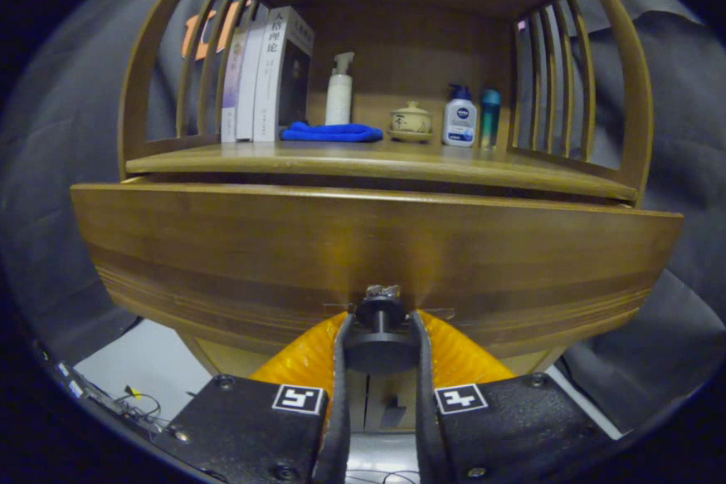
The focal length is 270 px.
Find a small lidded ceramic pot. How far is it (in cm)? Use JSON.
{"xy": [411, 120], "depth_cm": 42.9}
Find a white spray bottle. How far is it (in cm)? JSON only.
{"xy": [339, 91], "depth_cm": 43.6}
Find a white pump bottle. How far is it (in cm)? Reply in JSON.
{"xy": [460, 118], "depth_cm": 46.4}
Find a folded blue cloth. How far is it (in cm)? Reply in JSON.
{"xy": [331, 132], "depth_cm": 38.0}
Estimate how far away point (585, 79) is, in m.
0.246
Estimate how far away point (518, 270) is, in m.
0.144
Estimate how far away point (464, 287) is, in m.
0.147
